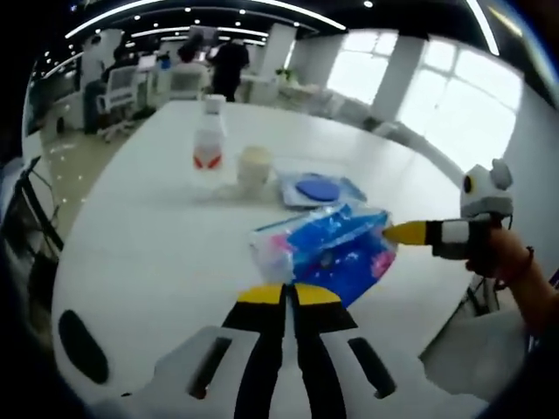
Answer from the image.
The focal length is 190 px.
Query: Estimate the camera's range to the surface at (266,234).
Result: It's 15.0 centimeters away.
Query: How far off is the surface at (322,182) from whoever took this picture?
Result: 43.8 centimeters.
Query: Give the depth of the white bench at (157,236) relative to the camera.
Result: Maybe 22.5 centimeters.
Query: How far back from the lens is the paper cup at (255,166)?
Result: Roughly 29.9 centimeters from the viewpoint.
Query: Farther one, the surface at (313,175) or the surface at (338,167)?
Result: I'd go with the surface at (338,167).
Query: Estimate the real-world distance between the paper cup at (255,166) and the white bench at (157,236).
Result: ~19.4 centimeters
